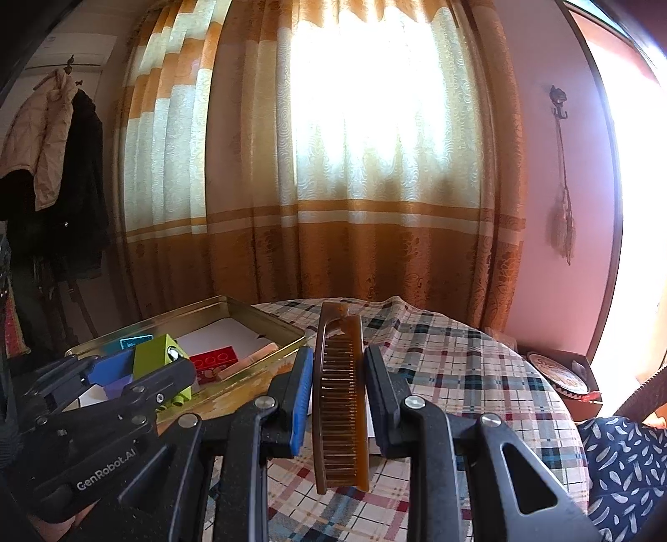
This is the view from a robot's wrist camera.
1. The spot at pixel (464, 96) — depth? Reply in plain English.
The camera is 447 mm from the spot at pixel (464, 96).
2. What is the depth value of the brown comb near (342, 400)? Reply in plain English.
Approximately 104 mm.
3. The spot at pixel (464, 216) is how far from the camera? Reply in plain English.
About 570 mm from the camera.
4. What distance separates the spot at pixel (162, 274) from the camera? Reply in plain English.
Approximately 1017 mm.
5. Report the point-to-point distance between the brown comb near (342, 400) and the spot at pixel (162, 274). Reply in plain English.
It comes to 1241 mm.
